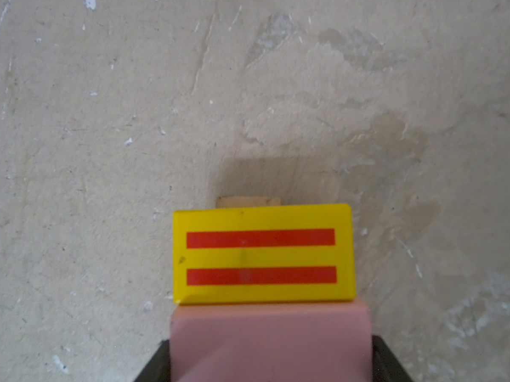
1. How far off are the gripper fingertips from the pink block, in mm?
20 millimeters
